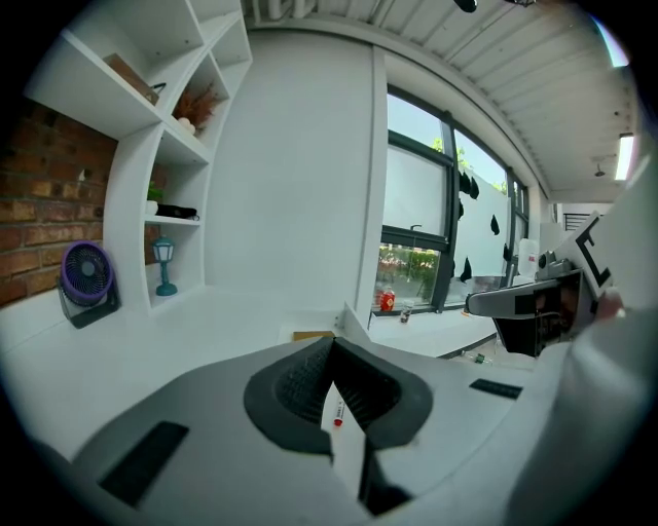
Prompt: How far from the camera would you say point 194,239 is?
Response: about 0.476 meters

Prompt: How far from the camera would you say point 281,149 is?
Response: about 0.613 meters

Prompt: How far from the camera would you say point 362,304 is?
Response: about 0.846 meters

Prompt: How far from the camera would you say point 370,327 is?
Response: about 1.039 meters

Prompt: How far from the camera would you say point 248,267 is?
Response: about 0.654 meters

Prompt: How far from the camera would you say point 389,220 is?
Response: about 1.096 meters

